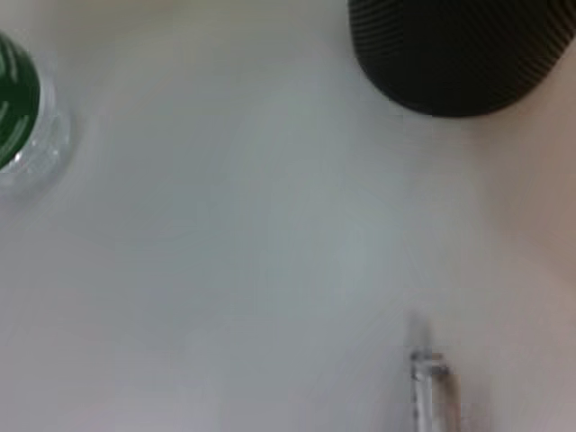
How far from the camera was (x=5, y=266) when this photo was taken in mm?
215

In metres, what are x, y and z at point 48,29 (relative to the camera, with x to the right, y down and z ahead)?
(-0.104, -0.079, 0.232)

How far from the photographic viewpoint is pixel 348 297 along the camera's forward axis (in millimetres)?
194

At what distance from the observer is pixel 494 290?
0.188 meters

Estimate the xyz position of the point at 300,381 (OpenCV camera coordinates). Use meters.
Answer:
(0.002, 0.057, 0.191)

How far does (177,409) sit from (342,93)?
0.131 metres

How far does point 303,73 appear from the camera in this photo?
21.3cm

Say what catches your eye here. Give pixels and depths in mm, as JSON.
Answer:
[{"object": "pen", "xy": [431, 388], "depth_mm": 179}]

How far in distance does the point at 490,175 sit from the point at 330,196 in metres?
0.057

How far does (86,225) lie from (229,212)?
57 mm

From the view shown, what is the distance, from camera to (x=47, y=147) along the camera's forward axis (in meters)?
0.203

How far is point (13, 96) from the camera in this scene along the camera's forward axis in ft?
0.591

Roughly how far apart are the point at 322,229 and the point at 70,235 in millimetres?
98

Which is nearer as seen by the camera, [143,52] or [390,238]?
[390,238]

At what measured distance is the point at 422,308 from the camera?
19.0cm

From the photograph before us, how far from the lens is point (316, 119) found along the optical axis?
208mm

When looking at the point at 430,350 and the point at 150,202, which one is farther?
the point at 150,202

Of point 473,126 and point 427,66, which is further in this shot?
point 473,126
